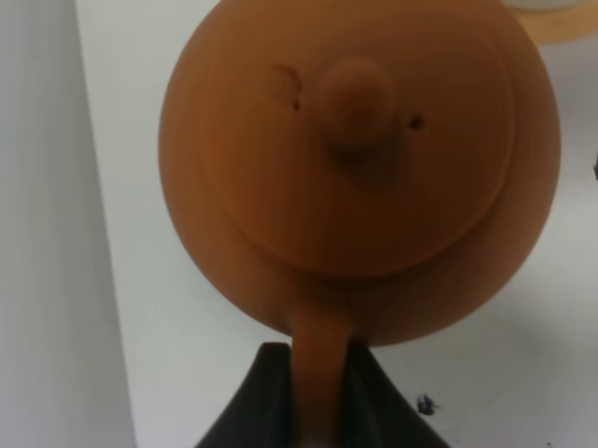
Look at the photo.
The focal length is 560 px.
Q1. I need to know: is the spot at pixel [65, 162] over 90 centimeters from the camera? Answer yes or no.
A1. No

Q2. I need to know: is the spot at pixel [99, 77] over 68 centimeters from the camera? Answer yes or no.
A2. No

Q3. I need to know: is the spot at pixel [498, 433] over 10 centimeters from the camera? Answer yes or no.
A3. Yes

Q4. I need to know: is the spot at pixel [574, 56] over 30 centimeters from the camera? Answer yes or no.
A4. No

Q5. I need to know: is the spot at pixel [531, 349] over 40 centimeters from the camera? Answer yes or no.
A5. No

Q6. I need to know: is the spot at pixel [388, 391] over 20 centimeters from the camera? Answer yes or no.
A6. No

